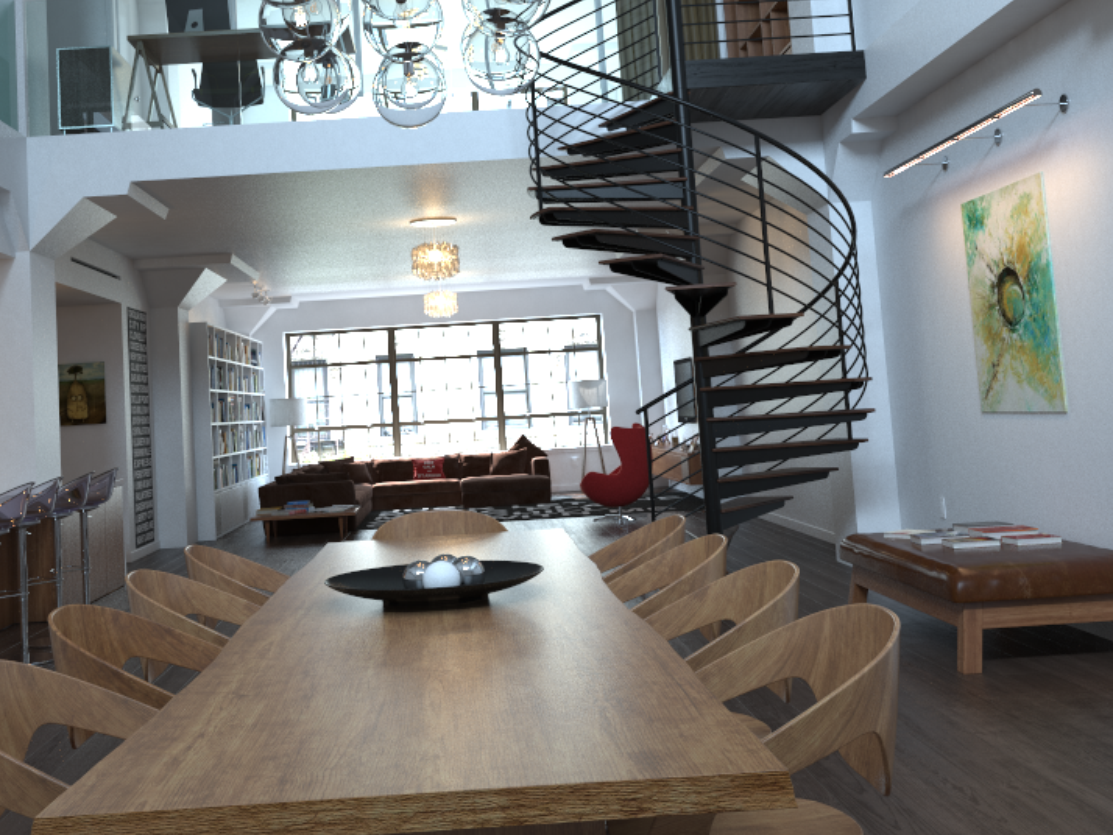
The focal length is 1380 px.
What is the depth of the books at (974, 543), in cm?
667.5
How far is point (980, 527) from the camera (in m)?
7.28
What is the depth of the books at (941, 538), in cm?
693.9
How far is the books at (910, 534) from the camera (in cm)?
725.5
